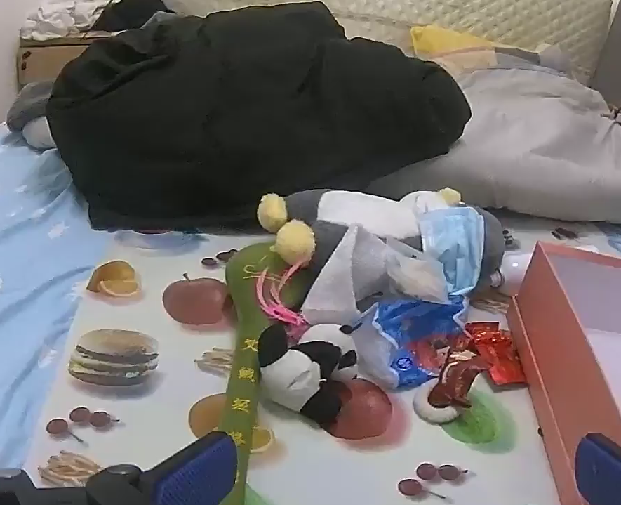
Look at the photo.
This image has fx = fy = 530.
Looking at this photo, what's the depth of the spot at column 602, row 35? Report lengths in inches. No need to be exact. Around 72 in
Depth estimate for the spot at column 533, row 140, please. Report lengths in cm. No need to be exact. Around 99 cm
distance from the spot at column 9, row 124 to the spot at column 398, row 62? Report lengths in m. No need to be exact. Around 0.76 m
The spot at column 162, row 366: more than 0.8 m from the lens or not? Nope
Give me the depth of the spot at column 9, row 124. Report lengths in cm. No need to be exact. Around 92 cm
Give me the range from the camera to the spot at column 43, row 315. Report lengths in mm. Around 543 mm
